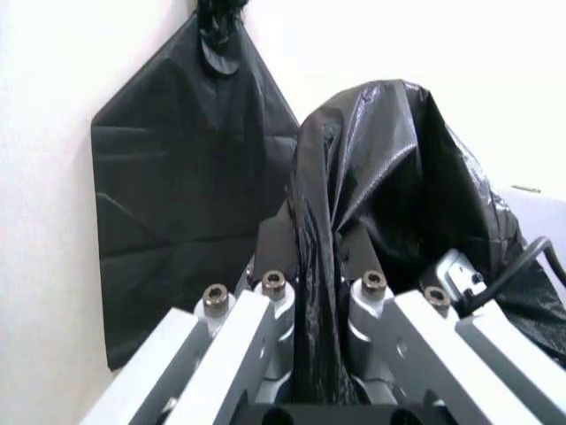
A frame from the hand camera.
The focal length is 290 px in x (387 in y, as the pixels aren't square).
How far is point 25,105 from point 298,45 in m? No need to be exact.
Straight line: 0.37 m.
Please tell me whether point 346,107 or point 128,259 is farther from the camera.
It's point 128,259.
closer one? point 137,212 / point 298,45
Point 137,212 is closest.
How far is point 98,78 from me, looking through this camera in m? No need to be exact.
0.35 m or so.
